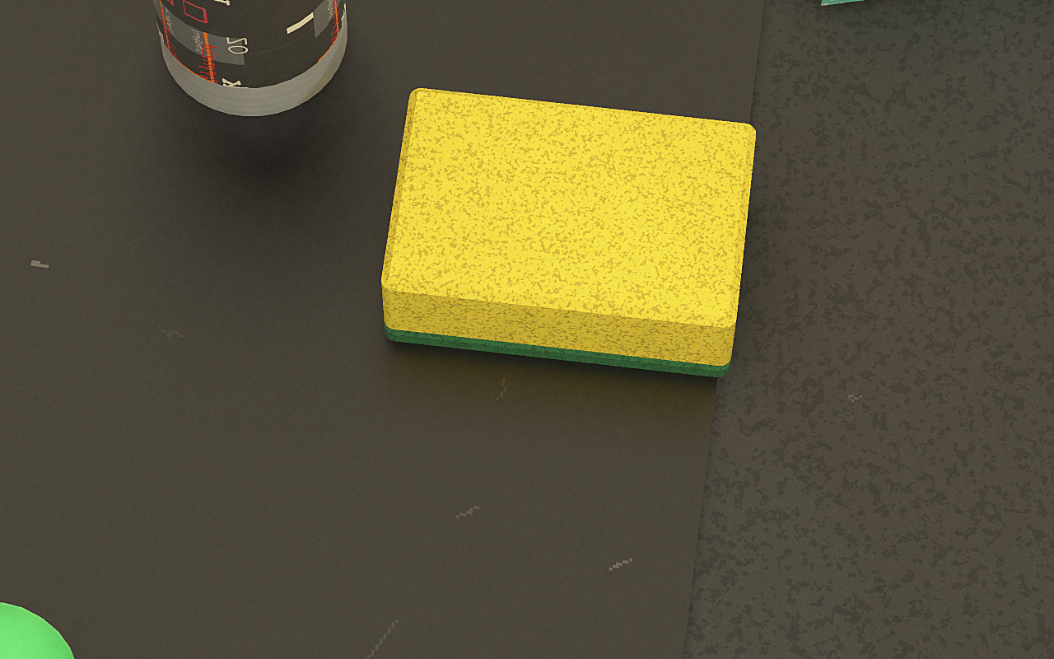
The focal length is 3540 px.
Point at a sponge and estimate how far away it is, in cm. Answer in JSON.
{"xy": [568, 232], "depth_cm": 86.4}
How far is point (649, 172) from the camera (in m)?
0.87
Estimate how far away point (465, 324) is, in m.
0.87
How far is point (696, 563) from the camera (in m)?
0.86
